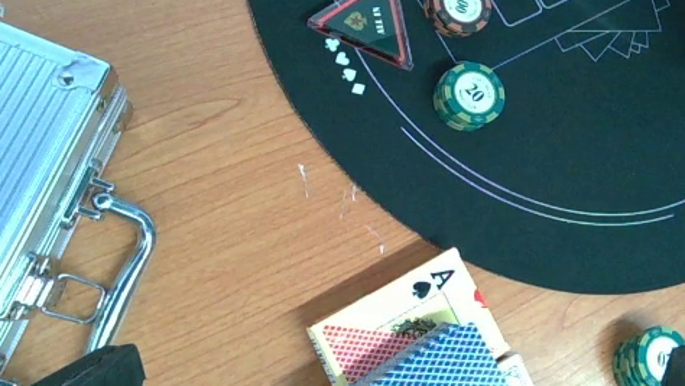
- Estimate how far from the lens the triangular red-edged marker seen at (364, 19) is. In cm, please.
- 35.7 cm
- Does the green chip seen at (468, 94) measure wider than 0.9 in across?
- yes
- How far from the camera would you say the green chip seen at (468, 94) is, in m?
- 0.349 m
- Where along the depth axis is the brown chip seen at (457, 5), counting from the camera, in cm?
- 36.7 cm
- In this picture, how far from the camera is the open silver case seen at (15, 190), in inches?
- 9.0 in
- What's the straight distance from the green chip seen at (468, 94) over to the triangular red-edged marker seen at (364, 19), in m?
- 0.081 m
